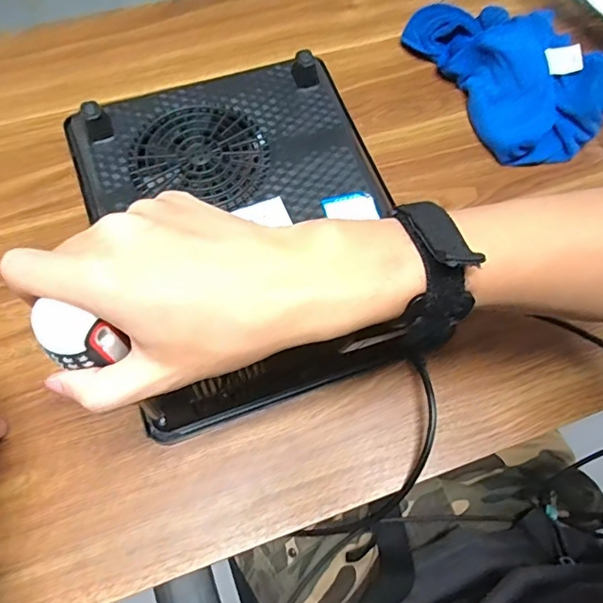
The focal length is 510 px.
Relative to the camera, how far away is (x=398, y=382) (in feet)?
1.440

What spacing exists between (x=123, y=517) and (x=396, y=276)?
0.996ft

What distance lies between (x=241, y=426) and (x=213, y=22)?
1.550 ft

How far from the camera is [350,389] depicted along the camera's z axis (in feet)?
1.432

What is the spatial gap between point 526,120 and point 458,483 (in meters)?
0.386

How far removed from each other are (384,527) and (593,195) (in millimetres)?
381

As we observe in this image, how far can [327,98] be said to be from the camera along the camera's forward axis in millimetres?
528

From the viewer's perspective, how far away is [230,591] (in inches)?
25.05

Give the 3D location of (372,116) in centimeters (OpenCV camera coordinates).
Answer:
(7.8, -19.9, 56.2)

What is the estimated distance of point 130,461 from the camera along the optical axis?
16.28 inches

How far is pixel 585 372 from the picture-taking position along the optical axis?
1.427 feet

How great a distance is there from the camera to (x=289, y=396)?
43.1cm

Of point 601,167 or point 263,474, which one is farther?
point 601,167

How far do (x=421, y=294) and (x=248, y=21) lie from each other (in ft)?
1.682

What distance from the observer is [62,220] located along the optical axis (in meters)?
0.499

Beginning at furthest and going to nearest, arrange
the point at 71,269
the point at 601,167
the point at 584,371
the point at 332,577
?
1. the point at 601,167
2. the point at 332,577
3. the point at 584,371
4. the point at 71,269

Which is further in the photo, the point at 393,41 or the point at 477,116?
the point at 393,41

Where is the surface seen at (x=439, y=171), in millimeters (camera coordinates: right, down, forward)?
(145, -136, 536)

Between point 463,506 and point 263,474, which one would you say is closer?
point 263,474

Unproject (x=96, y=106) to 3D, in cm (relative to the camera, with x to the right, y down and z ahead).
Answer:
(-18.5, -17.5, 48.5)

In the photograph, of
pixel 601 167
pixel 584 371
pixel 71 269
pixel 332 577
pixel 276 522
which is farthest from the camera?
pixel 601 167

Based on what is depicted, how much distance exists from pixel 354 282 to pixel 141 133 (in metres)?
0.340

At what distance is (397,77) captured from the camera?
580mm
